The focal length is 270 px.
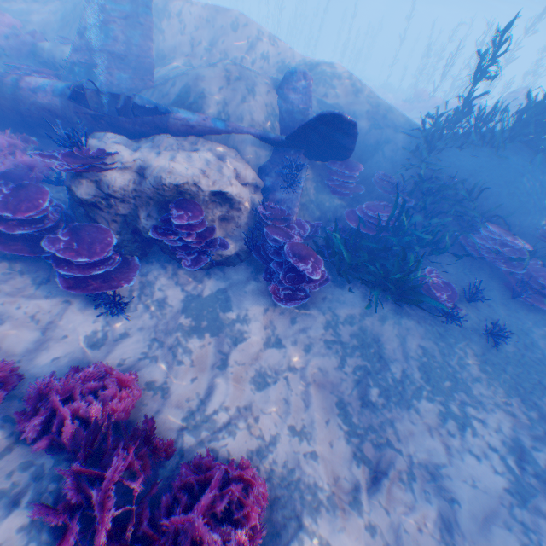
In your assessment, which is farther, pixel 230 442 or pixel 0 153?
pixel 0 153

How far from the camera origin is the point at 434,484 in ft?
14.3

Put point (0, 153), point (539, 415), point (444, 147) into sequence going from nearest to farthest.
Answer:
1. point (539, 415)
2. point (0, 153)
3. point (444, 147)

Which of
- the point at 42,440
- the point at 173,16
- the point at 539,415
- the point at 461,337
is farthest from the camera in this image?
the point at 173,16

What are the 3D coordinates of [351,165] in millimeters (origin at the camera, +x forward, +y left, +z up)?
(8188, -2341, 3211)

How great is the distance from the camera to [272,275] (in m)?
6.51

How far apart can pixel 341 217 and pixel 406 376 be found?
472 cm

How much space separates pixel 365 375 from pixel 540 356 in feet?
12.4

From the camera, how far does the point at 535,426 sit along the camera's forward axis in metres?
4.81

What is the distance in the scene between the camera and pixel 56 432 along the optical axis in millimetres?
3543

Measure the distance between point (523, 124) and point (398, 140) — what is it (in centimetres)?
329

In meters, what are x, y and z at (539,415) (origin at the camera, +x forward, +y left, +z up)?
(4.96, -4.84, -2.58)

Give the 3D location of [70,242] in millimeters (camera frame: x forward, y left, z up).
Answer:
(5184, 3847, 575)

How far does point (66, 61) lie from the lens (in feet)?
30.0

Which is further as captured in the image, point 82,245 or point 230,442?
point 82,245

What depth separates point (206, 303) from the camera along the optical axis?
20.2 ft

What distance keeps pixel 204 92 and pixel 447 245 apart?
7.70 metres

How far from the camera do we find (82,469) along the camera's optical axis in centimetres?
316

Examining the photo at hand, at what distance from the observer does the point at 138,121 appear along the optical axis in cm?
721

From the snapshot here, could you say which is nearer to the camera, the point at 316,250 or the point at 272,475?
the point at 272,475

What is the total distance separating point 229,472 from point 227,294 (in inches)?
139

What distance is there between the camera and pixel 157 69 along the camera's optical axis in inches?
416

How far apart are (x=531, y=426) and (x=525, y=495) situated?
45.8 inches
